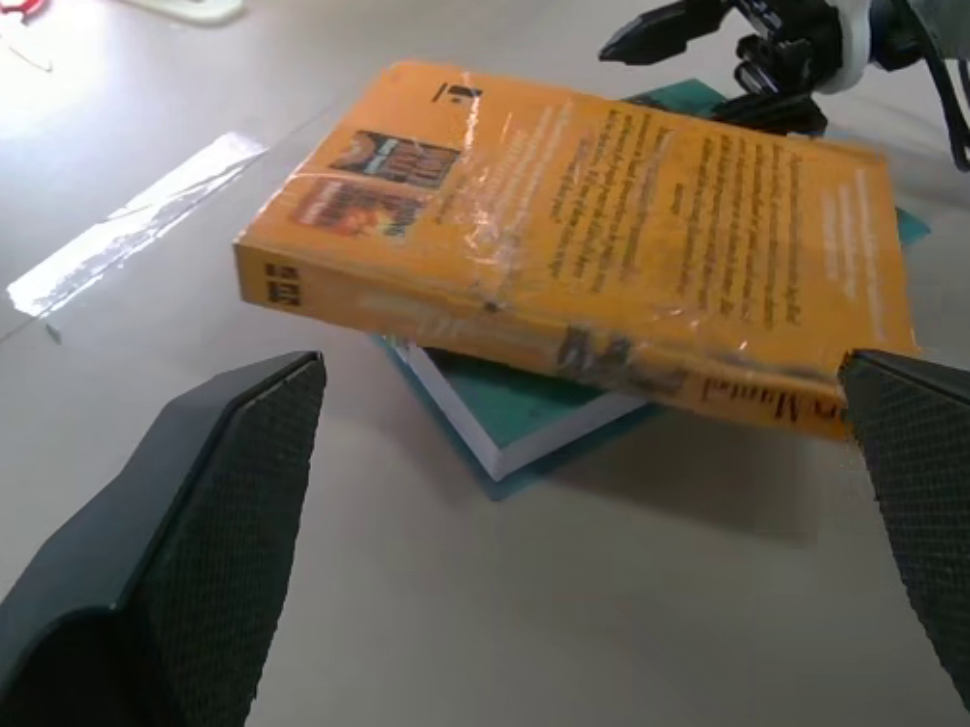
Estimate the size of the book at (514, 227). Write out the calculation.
Real size ≈ 22.5 cm
Edges: (288, 182), (905, 305)
Apparent size = sqrt((905 - 288)^2 + (305 - 182)^2) = 629 px
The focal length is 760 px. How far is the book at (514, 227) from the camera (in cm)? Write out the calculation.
Distance from the camera = focal length * real size / apparent size = 760 * 22.5 / 629 = 27.2 cm
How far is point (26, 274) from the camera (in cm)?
32.9
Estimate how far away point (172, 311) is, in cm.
31.4
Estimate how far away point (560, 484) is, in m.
0.266
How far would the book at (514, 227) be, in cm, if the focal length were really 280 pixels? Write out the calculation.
Distance from the camera = focal length * real size / apparent size = 280 * 22.5 / 629 = 10.0 cm
